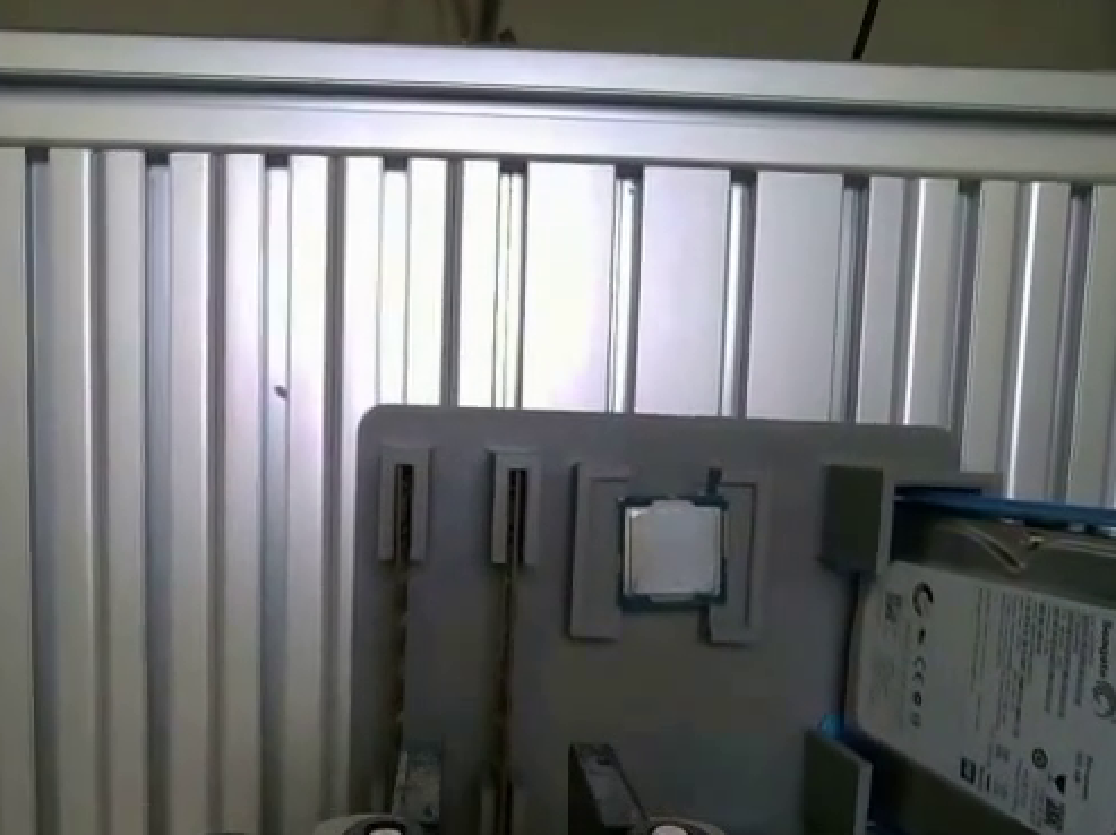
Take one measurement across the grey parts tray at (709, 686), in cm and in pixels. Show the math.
Actual span ~ 17.0 cm
Edge pixels: (355, 681), (841, 697)
Span in the image = sqrt((841 - 355)**2 + (697 - 681)**2) = 486 px
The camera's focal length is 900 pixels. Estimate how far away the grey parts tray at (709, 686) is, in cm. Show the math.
Depth = focal length * actual span / span in the image = 900 * 17.0 / 486 = 31.5 cm
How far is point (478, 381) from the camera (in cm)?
30.7
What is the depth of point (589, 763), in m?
0.15
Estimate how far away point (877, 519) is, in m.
0.27
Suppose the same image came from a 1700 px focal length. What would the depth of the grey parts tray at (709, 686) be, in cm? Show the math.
Depth = focal length * actual span / span in the image = 1700 * 17.0 / 486 = 59.5 cm
